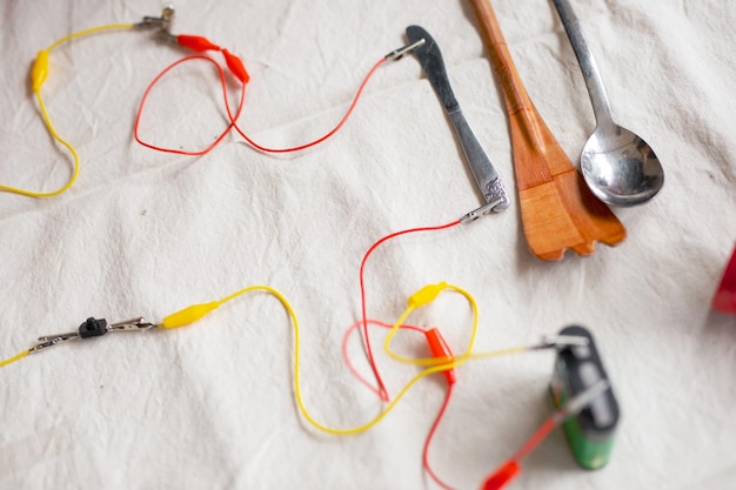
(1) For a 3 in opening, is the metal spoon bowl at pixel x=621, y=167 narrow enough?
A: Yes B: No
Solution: A
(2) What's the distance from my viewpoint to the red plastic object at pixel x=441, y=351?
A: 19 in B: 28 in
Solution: B
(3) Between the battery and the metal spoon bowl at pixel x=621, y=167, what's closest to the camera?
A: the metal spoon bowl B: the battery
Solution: B
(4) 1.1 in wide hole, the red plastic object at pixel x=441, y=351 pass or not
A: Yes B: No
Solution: A
